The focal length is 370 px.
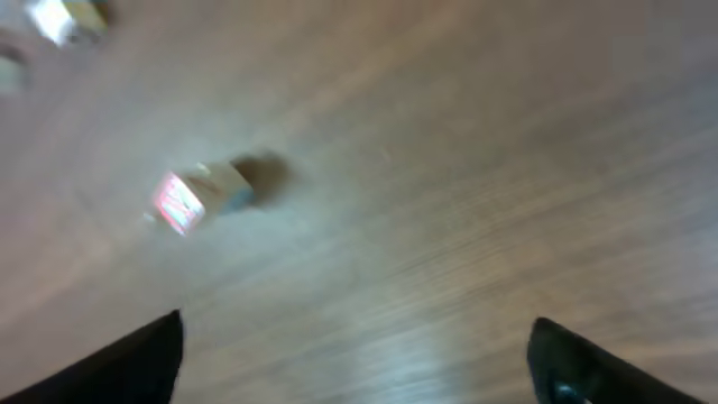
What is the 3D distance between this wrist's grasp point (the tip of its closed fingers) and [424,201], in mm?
162

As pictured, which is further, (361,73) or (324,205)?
(324,205)

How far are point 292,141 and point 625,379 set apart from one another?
0.238m

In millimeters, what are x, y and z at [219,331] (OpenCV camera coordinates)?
(-123, 118, 326)

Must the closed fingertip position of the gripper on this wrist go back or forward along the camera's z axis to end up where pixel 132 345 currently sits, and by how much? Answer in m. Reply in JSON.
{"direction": "back", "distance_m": 0.020}

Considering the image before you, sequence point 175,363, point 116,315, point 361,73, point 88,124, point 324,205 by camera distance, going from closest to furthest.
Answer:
point 175,363 → point 361,73 → point 324,205 → point 88,124 → point 116,315

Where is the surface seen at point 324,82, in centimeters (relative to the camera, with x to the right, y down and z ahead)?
(-2.1, -8.2, 25.2)

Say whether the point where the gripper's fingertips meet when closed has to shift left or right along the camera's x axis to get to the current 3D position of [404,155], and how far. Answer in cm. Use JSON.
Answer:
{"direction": "right", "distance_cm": 3.3}

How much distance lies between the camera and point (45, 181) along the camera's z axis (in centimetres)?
36.4

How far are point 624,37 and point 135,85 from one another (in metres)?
0.350

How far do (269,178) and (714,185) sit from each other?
10.74 inches

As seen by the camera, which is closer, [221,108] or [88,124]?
[221,108]

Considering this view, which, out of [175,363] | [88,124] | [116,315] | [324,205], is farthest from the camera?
[116,315]

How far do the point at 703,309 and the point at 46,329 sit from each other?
1.941ft

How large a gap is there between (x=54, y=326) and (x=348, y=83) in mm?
428

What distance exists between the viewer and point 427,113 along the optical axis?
0.770 feet

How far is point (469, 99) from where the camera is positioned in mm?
225

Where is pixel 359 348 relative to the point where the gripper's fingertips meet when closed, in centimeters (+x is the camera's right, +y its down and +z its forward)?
(0.3, 8.0, 18.8)

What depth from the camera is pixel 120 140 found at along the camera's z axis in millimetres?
322

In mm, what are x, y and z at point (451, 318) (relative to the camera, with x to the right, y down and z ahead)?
(67, 82, 255)

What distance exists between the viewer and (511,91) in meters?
0.217

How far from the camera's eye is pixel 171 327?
3.49 inches

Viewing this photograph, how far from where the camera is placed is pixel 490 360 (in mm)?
251

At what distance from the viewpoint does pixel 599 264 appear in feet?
0.717

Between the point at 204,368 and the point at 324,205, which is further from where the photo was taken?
the point at 204,368

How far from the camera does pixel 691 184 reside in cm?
19.7

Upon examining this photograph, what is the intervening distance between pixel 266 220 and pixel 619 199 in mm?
238
